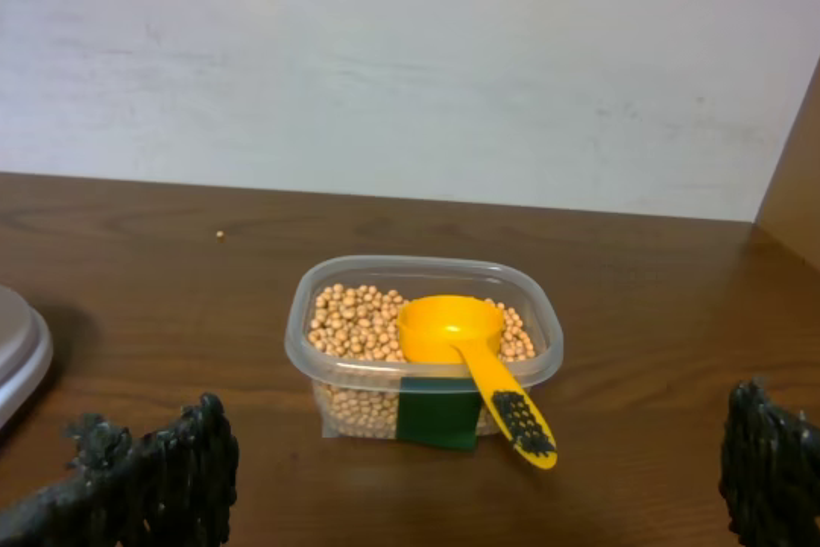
1. Which of the yellow scoop and the white scale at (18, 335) is closer to the fingertips of the robot arm?
yellow scoop
